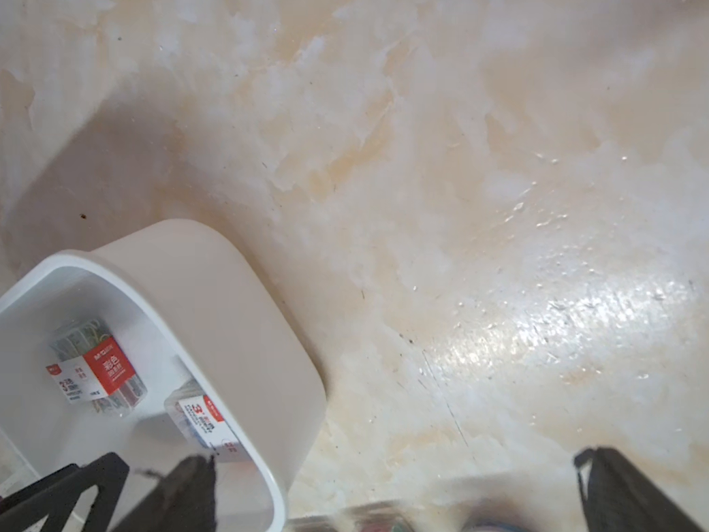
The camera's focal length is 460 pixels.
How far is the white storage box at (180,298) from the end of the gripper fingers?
14.3 cm
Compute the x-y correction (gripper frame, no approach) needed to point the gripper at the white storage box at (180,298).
left by 9.5 cm and down by 2.6 cm
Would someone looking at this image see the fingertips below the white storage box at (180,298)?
yes
